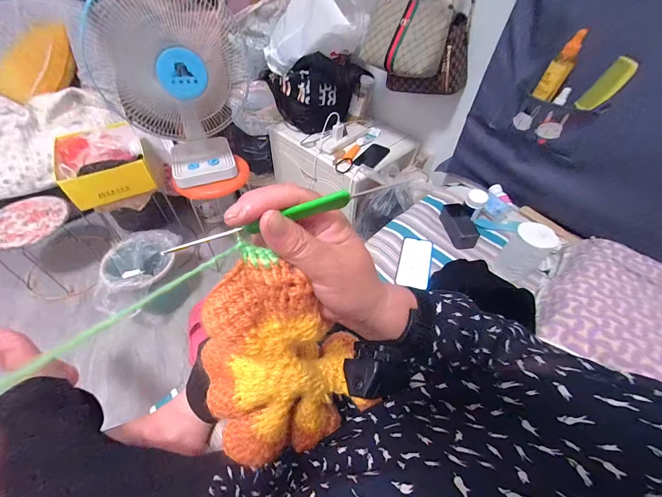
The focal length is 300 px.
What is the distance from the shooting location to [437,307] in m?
0.271

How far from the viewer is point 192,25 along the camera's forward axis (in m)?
1.465

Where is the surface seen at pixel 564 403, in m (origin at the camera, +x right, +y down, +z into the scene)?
(0.157, 0.104, 0.198)

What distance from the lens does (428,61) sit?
36.57 inches

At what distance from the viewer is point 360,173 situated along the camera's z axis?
3.537 ft

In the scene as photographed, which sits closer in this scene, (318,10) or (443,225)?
(443,225)

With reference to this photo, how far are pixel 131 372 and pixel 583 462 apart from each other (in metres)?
1.314

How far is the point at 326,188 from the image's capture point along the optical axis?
122.1cm

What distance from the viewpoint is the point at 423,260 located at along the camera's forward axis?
0.746 meters

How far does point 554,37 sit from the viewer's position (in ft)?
2.426

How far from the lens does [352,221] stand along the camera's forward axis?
1.171 meters

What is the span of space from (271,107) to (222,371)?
52.78 inches

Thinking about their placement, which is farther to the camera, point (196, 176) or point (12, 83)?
point (12, 83)

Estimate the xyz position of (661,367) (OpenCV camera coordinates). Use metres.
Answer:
(0.567, 0.204, 0.507)

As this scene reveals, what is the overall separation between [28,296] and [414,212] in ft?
5.355

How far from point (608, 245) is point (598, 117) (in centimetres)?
34.0

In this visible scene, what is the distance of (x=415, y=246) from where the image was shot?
2.576 feet

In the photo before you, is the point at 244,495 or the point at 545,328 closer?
the point at 244,495

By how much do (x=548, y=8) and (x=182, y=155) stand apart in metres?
1.215

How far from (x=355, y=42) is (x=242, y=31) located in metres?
0.548

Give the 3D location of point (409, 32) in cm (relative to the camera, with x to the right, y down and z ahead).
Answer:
(25.0, -68.7, 93.9)

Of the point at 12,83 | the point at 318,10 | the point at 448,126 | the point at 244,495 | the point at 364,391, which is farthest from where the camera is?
the point at 12,83

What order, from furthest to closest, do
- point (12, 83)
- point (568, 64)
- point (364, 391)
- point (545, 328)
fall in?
1. point (12, 83)
2. point (568, 64)
3. point (545, 328)
4. point (364, 391)
